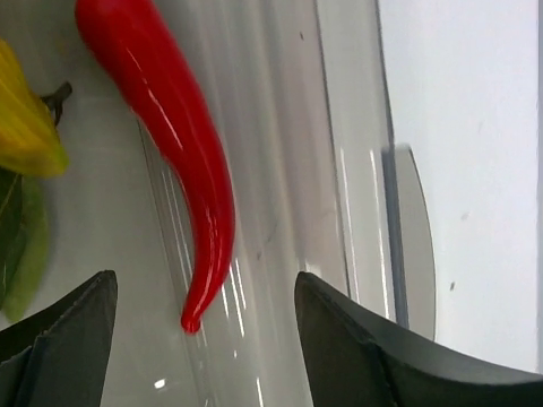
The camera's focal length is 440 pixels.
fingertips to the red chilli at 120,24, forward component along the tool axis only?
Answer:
79 mm
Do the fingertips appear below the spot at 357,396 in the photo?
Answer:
no
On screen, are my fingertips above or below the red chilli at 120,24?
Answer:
below
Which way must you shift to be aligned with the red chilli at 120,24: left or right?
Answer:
left
